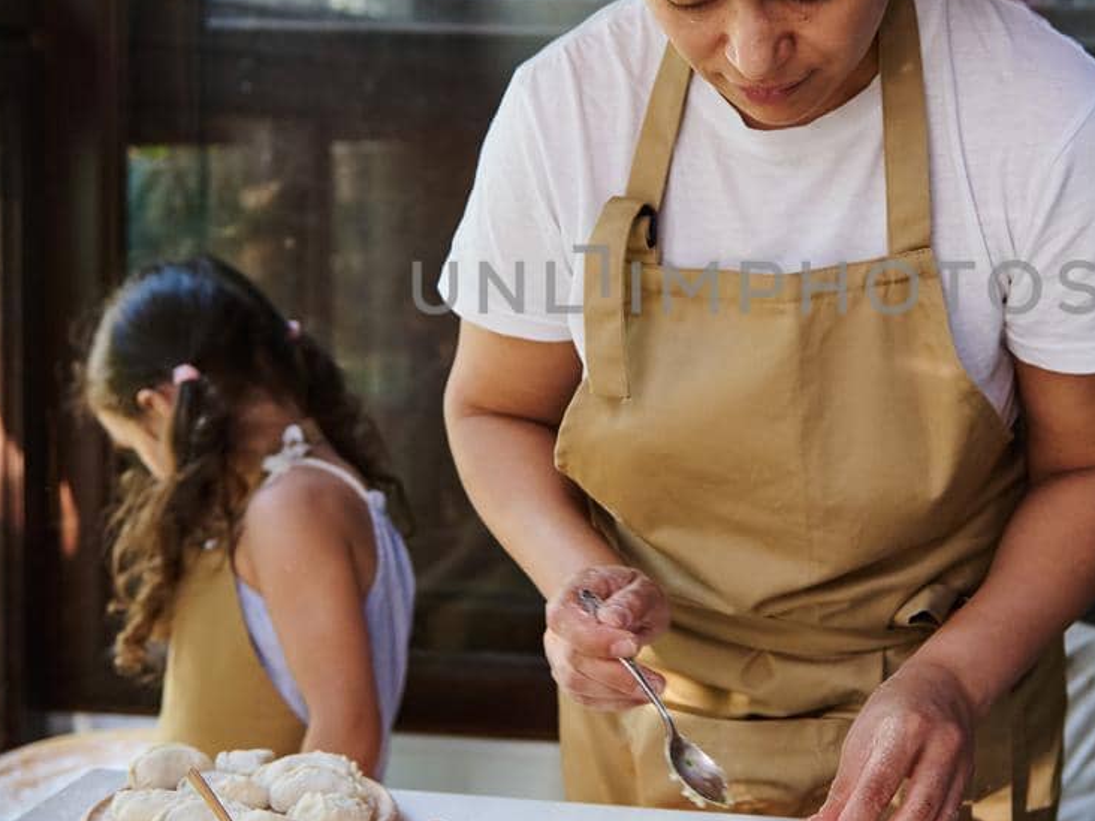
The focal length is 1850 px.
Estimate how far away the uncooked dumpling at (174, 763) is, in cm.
158.8
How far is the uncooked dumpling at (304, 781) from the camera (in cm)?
159.8
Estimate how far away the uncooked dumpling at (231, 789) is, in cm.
154.5
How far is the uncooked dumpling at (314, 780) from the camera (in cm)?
156.5
